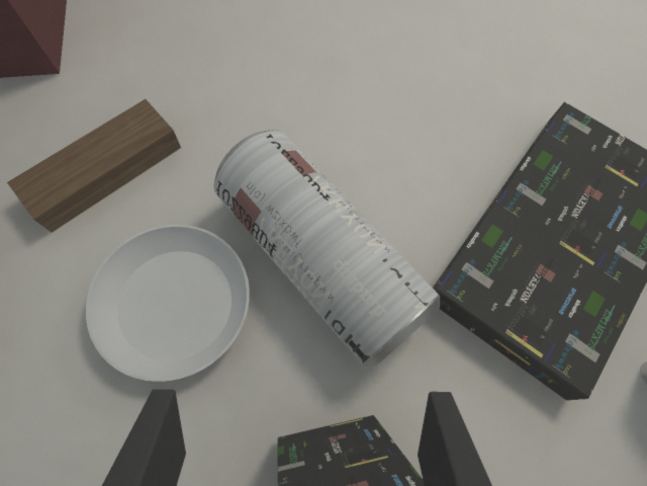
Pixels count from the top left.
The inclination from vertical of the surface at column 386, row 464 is 16°.
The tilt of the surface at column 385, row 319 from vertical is 70°.
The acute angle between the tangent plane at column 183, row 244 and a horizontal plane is 47°.
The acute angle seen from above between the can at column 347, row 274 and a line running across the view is 49°.
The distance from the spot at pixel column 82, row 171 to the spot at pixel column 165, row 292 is 8.7 centimeters.
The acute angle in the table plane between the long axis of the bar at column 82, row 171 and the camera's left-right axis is 41°.
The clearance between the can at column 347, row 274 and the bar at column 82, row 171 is 5.0 centimeters.
